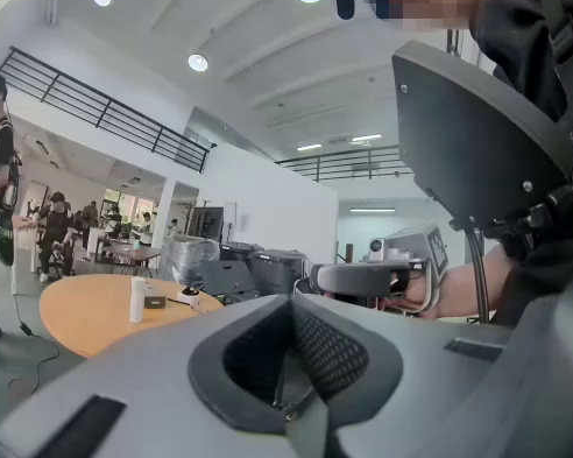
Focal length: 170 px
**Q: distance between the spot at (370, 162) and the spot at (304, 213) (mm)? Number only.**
3060

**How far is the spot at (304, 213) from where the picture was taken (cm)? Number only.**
355

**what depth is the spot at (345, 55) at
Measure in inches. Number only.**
150

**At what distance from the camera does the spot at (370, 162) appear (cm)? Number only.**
479

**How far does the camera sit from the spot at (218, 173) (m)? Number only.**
5.38

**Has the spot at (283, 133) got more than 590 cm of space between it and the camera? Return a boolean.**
True

